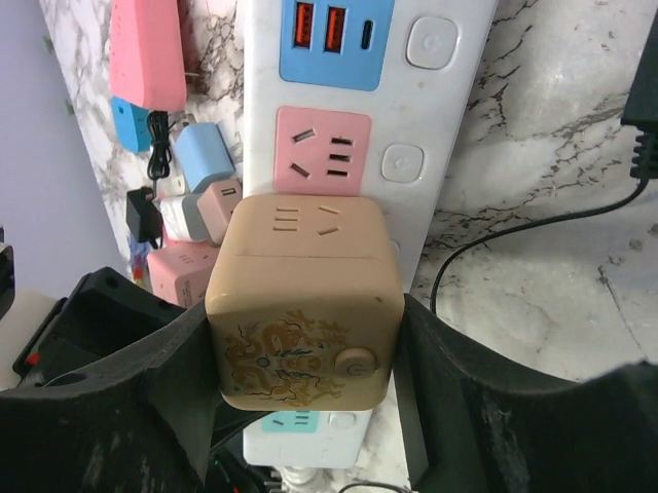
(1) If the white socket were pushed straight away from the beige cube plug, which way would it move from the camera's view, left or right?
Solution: right
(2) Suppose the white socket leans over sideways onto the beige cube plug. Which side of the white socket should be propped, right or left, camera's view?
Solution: left
